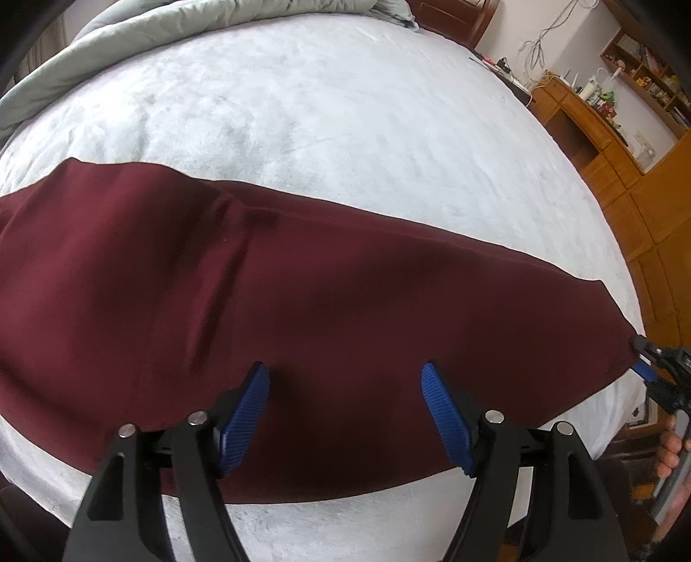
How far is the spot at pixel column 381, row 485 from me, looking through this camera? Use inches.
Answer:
I'd estimate 4.4 in.
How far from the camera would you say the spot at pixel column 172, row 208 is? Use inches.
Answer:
Roughly 4.9 in.
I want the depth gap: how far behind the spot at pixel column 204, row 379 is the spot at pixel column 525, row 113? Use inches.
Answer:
The spot at pixel column 525, row 113 is farther by 18.3 in.
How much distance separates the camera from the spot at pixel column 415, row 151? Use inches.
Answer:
About 9.5 in.
